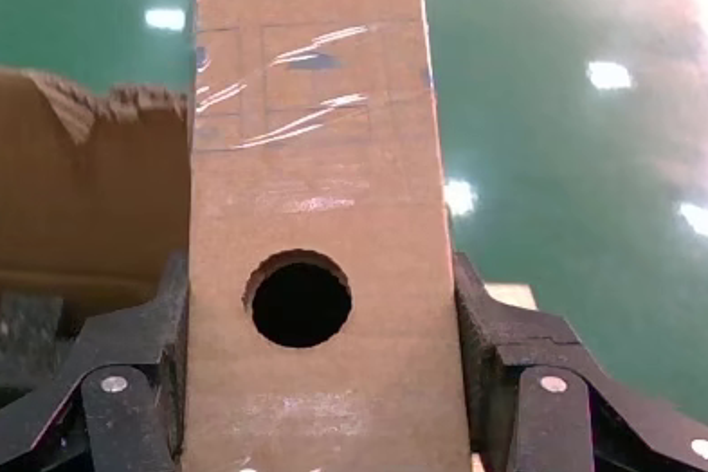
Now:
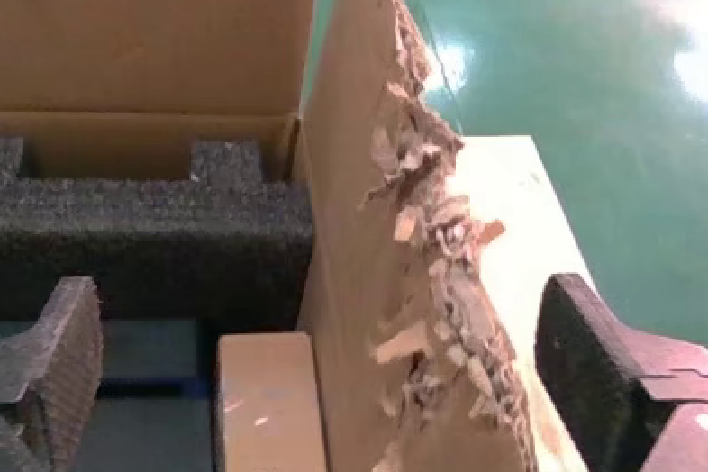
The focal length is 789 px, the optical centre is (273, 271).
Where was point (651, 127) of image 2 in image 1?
[647, 280]
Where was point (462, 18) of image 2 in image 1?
[468, 165]
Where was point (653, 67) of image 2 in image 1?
[650, 223]
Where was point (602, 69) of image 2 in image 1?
[601, 222]
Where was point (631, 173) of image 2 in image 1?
[626, 325]
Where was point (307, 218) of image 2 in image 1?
hidden
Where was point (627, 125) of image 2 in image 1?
[624, 277]
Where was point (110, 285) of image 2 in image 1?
hidden
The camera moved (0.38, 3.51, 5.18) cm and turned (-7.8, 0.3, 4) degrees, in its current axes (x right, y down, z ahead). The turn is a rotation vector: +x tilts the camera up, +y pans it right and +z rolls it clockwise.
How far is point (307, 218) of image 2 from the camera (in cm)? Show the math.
Match in image 1: hidden, so can't triangulate
Depth by eye ≈ 42.3 cm
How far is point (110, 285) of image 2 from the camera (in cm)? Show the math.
Match in image 1: hidden, so can't triangulate
Depth by eye ≈ 42.9 cm
